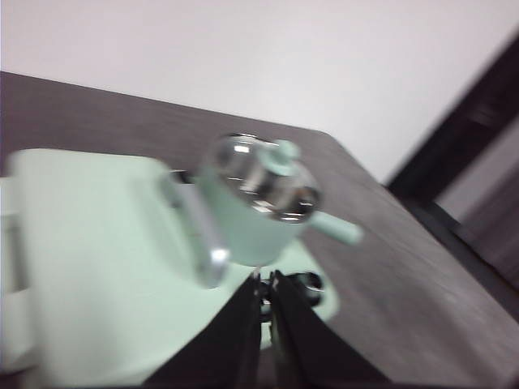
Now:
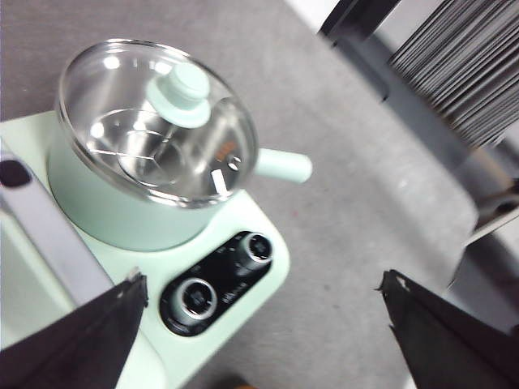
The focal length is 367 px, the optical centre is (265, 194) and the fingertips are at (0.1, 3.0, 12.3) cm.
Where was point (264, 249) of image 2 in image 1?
[317, 282]
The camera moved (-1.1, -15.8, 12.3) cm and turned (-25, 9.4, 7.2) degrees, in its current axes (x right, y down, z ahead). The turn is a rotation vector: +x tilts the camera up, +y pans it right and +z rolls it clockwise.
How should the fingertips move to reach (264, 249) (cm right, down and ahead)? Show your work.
In image 1: (317, 282)
Lens distortion: small
With the camera's turn undone = (317, 282) rotated by (25, -9.4, -7.2) degrees = (256, 116)
Disparity in y = 116 − 249 = -133 px
Pixels from centre = 116 − 194 = -78 px
Depth = (focal length × move down − pixels from centre × move ahead) / disparity = (367 × (-15.8) − (-78) × 12.3) / (-133) = (-5798.6 − (-959.4)) / (-133) = -4839.2 / (-133) = 36.4 cm
Right of the camera = (x − centre x) × depth / focal length = (264 − 265) × 36.4 / 367 = -0.1 cm
Down from the camera = (y − centre y) × depth / focal length = (249 − 194) × 36.4 / 367 = 5.5 cm
Offset = (right, down, depth) − fingertips = (-0.1, 5.5, 36.4) − (0.1, 3.0, 12.3) = (-0.2, 2.5, 24.1) cm
Would closing now pinch that exact spot? no
